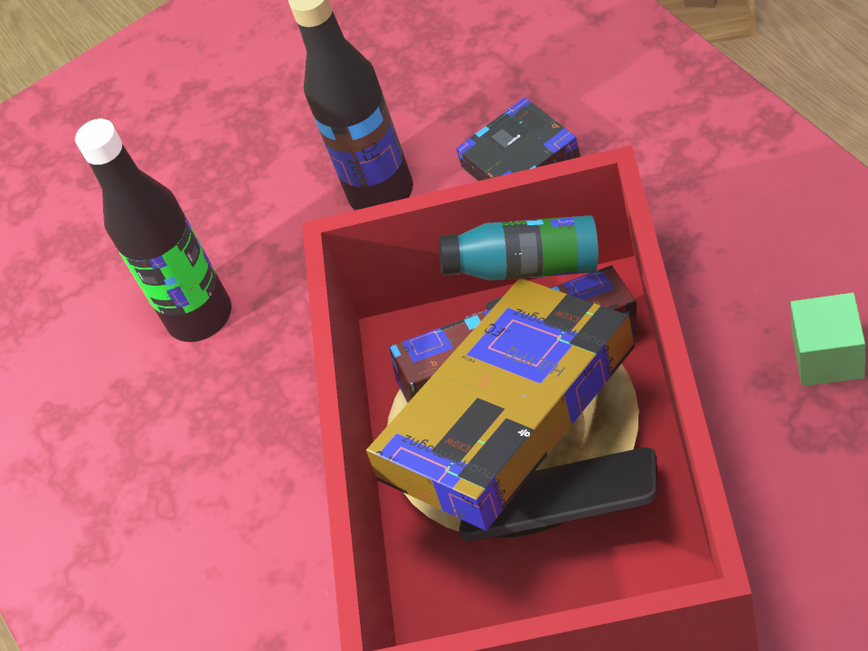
the box at (x=502, y=401) distance from viewpoint: 1086 mm
the bottle at (x=522, y=249) camera distance: 1147 mm
Distance (the phone at (x=576, y=493), the box at (x=502, y=401)): 90 mm
